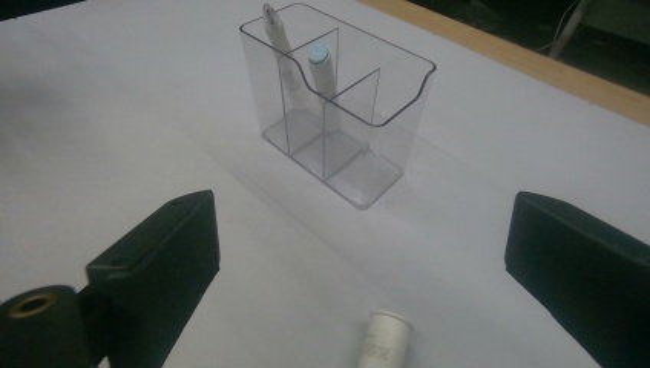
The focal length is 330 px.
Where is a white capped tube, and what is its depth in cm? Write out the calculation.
Pixel: (384, 338)
Opposite edges: (363, 336), (407, 348)
Size in the image = sqrt((407 - 363)^2 + (348 - 336)^2) = 46 px
Physical size ≈ 2.4 cm
Distance = focal length * physical size / size in the image = 330 * 2.4 / 46 = 17.2 cm
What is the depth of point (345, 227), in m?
0.251
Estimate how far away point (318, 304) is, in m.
0.214
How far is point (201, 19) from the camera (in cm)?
45.6
